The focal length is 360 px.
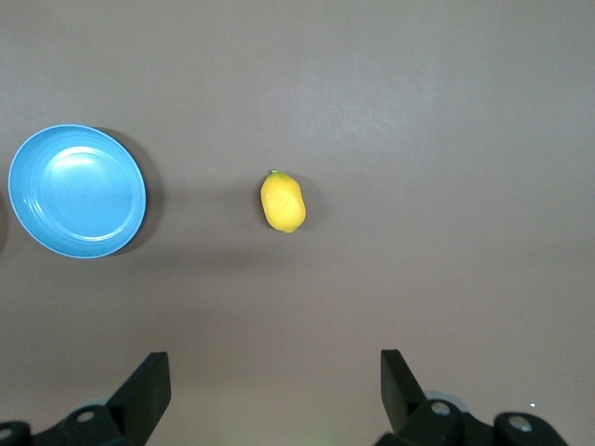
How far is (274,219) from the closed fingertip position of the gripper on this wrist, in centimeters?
35.5

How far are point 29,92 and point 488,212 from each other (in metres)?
0.713

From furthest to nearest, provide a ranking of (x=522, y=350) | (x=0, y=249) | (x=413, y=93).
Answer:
(x=522, y=350)
(x=0, y=249)
(x=413, y=93)

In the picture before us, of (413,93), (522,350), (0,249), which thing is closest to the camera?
(413,93)

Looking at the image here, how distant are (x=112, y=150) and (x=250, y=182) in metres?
0.206

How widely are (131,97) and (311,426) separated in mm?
625

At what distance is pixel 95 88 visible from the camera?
1.697 ft

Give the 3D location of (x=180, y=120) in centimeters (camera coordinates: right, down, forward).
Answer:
(-17.5, -15.4, 52.9)

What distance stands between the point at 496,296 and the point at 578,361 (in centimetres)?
20.2

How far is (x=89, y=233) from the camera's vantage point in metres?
0.551

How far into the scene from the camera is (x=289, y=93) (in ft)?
1.716

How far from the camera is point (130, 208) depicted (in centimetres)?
54.4

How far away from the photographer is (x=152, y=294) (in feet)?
1.920

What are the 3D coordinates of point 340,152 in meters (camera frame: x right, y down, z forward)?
(0.062, -0.108, 0.542)

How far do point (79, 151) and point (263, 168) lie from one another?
0.894 feet

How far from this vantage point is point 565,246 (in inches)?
22.76

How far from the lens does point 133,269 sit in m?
0.576

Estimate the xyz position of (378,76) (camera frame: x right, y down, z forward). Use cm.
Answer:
(11.5, -21.5, 51.9)

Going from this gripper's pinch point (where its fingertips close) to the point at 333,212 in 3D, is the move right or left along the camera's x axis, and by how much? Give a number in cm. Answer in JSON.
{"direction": "right", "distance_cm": 6.3}

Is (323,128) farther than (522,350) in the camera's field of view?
No

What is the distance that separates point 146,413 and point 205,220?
451 mm

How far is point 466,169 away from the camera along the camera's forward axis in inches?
21.63

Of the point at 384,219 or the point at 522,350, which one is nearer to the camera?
the point at 384,219

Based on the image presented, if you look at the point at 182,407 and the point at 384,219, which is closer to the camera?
the point at 384,219

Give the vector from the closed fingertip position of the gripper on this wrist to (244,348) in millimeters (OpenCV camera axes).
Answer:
(-82, 151, 445)

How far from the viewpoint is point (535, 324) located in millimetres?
607

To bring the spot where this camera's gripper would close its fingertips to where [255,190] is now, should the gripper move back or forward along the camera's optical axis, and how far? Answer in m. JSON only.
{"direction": "forward", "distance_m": 0.389}
